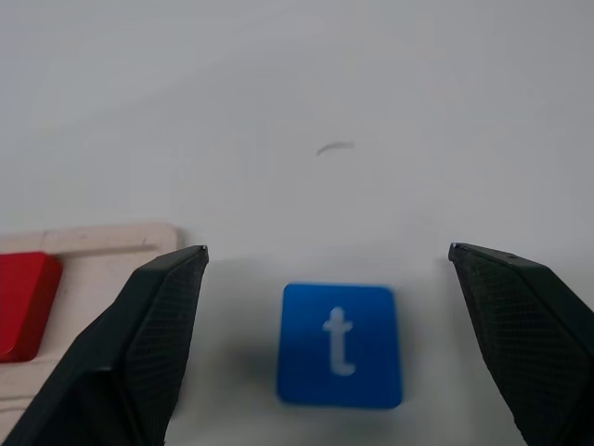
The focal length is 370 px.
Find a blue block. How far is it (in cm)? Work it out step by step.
Pixel: (339, 357)
Edge pixels: (339, 405), (343, 285)
Size in the image = √((343 − 339)² + (405 − 285)²) = 120 px
Physical size ≈ 3.0 cm
Depth = focal length × physical size / size in the image = 370 × 3.0 / 120 = 9.2 cm
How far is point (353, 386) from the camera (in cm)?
8.8
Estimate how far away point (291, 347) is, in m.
0.093
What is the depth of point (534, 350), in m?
0.068
